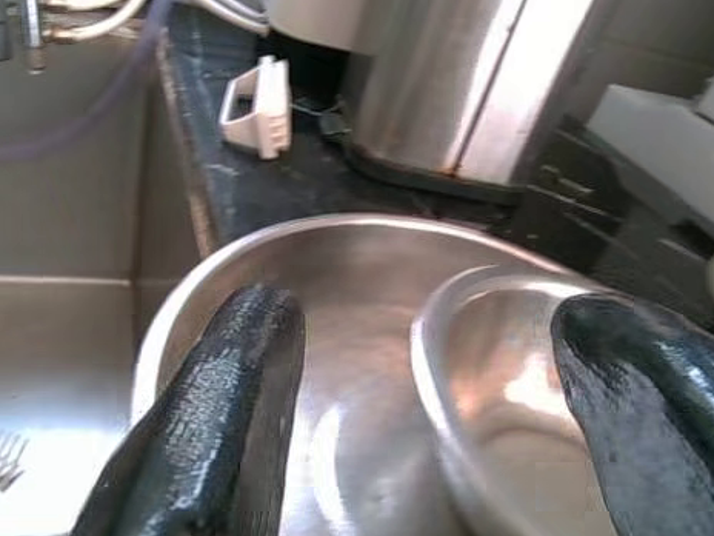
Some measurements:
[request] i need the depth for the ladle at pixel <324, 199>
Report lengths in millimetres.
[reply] no ladle in view
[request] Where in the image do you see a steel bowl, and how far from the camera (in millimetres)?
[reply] <525, 382>, 200 millimetres
